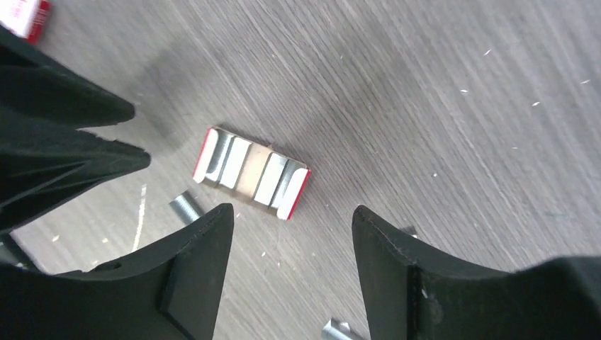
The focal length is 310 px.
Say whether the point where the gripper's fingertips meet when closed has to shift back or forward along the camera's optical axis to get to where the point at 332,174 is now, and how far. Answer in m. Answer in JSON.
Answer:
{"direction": "forward", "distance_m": 0.058}

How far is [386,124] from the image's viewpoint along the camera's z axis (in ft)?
0.642

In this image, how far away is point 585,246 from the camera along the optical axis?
0.198 metres

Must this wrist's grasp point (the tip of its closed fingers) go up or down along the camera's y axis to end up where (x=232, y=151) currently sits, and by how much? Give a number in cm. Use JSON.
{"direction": "up", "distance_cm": 3.4}

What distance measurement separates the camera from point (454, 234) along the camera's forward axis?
20.6 centimetres

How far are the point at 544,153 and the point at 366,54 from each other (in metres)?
0.126

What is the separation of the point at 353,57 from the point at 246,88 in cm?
7.1

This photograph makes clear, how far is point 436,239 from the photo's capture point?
20.8 centimetres

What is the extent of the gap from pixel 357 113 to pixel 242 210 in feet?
0.341

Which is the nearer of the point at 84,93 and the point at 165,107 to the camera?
the point at 84,93

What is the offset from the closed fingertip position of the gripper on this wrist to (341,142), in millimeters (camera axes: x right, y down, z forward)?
(32, -38, 52)

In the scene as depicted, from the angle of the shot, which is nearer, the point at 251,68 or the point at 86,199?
the point at 251,68

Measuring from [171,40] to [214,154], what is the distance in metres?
0.080

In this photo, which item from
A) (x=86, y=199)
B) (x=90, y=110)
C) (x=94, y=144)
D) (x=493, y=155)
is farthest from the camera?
(x=86, y=199)

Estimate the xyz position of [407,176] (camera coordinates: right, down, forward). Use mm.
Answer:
(73, 2, 201)

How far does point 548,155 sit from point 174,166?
0.806 feet

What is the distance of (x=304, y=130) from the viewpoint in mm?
203

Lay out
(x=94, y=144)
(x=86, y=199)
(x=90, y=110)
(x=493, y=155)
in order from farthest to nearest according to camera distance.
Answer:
(x=86, y=199) > (x=493, y=155) > (x=90, y=110) > (x=94, y=144)

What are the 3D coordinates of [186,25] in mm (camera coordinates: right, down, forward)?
(-71, -96, 197)

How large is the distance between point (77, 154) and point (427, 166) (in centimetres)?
19.4

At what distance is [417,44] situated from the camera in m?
0.184

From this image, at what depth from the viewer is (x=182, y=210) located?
8.87 inches

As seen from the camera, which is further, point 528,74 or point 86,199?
point 86,199

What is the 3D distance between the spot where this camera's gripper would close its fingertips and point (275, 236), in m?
0.078

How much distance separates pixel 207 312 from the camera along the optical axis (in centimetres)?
10.9

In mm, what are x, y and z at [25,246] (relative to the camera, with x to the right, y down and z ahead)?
(-225, 61, 251)

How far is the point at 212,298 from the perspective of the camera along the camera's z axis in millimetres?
117
